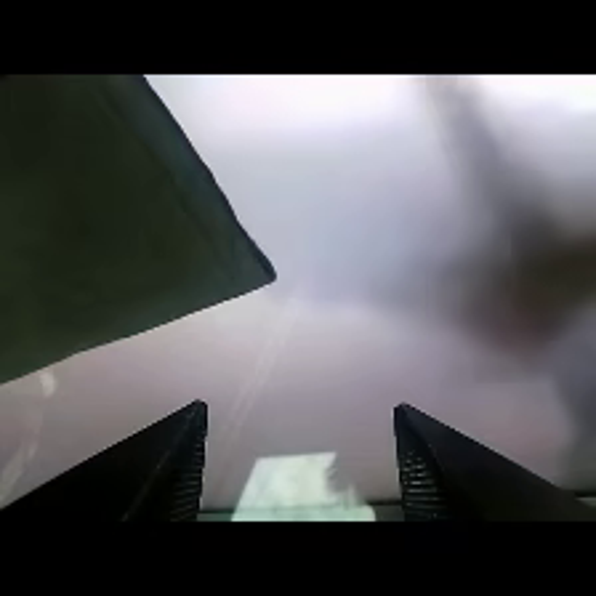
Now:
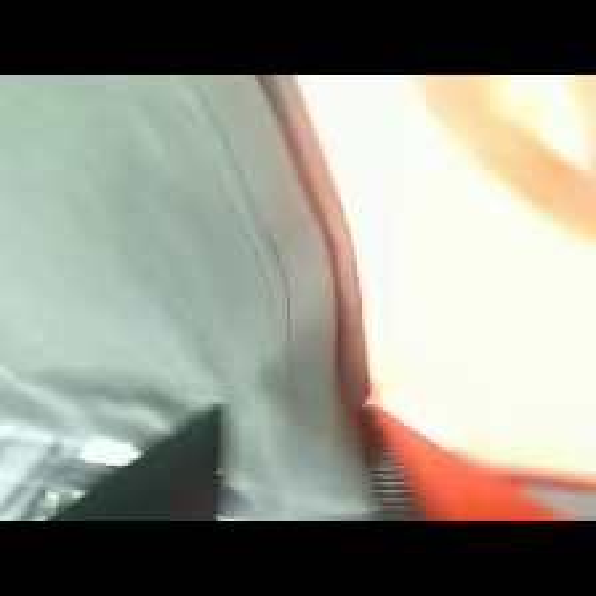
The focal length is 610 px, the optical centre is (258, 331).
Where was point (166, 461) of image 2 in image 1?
on the gripper
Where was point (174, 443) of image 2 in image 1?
on the gripper
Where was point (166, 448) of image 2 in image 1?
on the gripper
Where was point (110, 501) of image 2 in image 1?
on the gripper
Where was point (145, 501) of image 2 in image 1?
on the gripper
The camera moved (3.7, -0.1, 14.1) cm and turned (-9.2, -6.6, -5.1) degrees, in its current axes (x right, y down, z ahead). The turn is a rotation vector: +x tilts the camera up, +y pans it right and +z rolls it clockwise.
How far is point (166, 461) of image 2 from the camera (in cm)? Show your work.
In image 1: it moves with the camera, so can't triangulate
Depth by eye ~ 12.2 cm
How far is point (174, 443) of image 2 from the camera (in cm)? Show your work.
In image 1: it moves with the camera, so can't triangulate
Depth by eye ~ 13.2 cm
